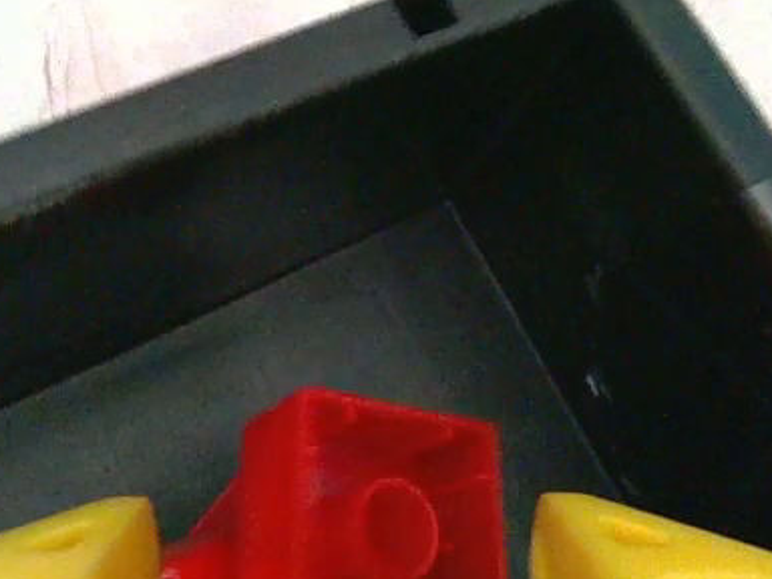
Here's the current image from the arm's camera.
<question>Give the two-axis move, ignoring depth, that centers the gripper on the black rectangular plastic bin at pixel (495,196). [m] Format: JSON Use signs: + is left and down.</question>
<answer>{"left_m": -0.030, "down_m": -0.012}</answer>
<question>Ignoring left-right and up-down, how far ahead of the fingers along the approach axis is the black rectangular plastic bin at pixel (495,196)? [m] Format: JSON</question>
<answer>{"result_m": 0.076}</answer>
